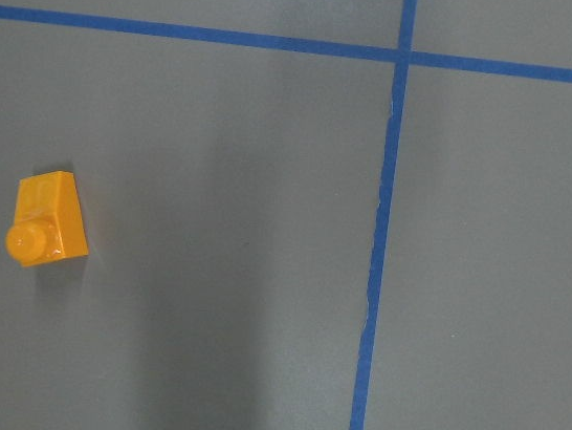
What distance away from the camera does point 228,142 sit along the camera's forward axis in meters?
0.361

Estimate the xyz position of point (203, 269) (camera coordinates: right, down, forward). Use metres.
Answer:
(-0.061, 0.040, 0.362)

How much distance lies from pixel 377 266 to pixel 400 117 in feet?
0.366

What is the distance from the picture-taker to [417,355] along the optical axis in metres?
0.357

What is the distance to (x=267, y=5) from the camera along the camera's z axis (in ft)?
1.183

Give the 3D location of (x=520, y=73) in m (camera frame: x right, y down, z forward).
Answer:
(0.172, -0.104, 0.354)

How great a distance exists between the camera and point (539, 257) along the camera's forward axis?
0.355m

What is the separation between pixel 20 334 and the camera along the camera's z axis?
366 mm

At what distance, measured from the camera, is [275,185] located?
14.19 inches

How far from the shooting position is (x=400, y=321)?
358 mm

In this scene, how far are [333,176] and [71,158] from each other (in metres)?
0.198

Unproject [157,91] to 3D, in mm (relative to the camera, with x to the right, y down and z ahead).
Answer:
(-97, -93, 363)

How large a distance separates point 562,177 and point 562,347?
123 millimetres

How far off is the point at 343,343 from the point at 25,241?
22.8cm

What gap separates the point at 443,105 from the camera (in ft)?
1.170

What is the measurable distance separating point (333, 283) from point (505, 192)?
5.61 inches

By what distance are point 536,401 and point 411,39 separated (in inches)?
11.02

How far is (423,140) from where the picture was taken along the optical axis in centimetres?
35.7
